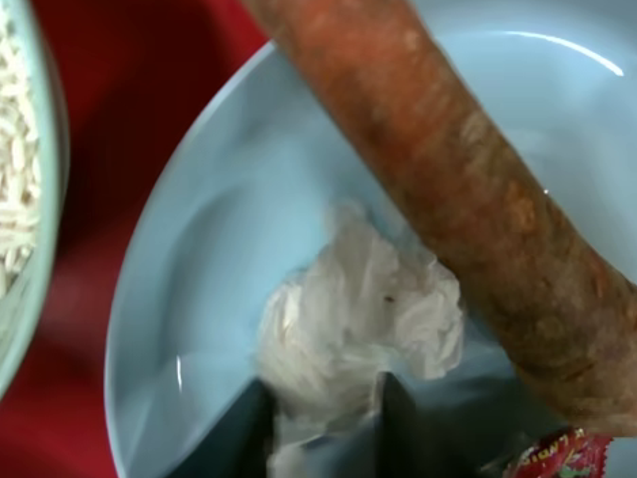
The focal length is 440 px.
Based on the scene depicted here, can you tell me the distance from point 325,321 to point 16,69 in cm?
7.2

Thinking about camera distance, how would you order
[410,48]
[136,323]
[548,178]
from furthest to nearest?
[548,178], [136,323], [410,48]

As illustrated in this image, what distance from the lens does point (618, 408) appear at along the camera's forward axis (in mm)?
92

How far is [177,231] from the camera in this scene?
3.41 inches

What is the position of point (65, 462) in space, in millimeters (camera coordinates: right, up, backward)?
(-62, -55, -109)

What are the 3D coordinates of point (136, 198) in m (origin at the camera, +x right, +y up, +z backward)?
(-0.039, 0.009, -0.096)

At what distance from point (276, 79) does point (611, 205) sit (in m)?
0.10

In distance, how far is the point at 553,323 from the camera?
3.33 inches

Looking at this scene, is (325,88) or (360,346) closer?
(325,88)

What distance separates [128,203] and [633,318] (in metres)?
0.11

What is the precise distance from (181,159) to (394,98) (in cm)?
3.8

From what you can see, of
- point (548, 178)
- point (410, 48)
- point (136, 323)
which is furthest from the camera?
point (548, 178)

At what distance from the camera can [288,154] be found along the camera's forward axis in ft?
0.31

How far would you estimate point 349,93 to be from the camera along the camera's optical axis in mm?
66

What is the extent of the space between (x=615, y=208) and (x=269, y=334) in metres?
0.10

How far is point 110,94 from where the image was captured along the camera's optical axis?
9.0 centimetres

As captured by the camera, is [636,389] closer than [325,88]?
No

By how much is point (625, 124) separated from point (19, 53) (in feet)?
0.46

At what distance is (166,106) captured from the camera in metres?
0.09

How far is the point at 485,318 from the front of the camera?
9.3 cm

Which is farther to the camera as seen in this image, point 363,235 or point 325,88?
point 363,235

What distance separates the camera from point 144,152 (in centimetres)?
9.4

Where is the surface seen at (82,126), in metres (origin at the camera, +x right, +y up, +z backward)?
(-0.048, 0.023, -0.091)
